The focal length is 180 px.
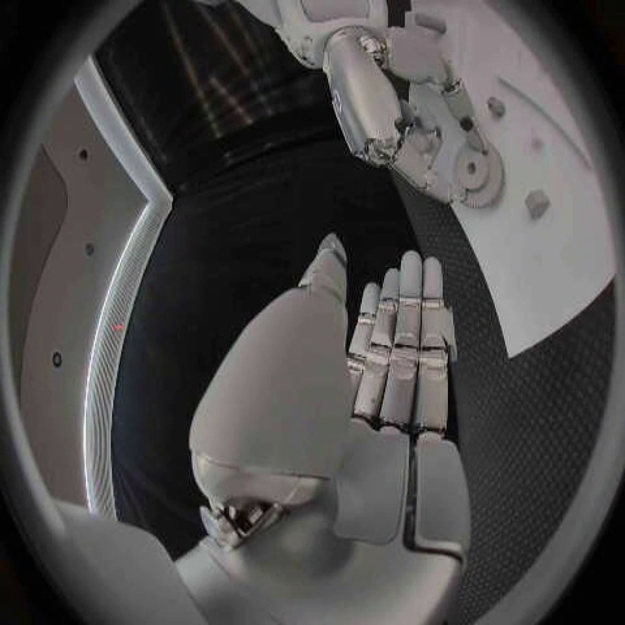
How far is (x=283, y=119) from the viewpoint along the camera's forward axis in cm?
106.8

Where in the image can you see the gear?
[473, 171]

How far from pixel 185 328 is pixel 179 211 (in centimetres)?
110.2

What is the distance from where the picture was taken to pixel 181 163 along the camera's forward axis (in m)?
1.126

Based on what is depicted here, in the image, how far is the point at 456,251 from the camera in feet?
0.712

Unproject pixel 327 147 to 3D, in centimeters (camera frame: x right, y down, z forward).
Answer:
(9.2, -100.2, 112.5)

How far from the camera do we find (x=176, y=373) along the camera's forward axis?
2.263ft

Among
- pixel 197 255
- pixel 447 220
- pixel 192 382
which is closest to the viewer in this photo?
pixel 447 220

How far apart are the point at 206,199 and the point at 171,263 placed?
0.528 meters

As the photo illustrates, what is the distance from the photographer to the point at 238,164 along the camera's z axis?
127.5cm

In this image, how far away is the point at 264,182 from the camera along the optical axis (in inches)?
42.50

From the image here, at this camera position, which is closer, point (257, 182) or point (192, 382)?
point (192, 382)

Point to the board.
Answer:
(561, 261)

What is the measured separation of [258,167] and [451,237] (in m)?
1.444

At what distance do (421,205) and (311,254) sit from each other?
1.678ft

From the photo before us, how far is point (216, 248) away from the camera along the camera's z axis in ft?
3.040

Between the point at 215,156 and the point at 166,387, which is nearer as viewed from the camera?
the point at 166,387

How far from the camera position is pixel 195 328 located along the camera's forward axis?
29.73 inches

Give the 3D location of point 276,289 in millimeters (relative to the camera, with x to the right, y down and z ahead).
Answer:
(-165, -76, 738)
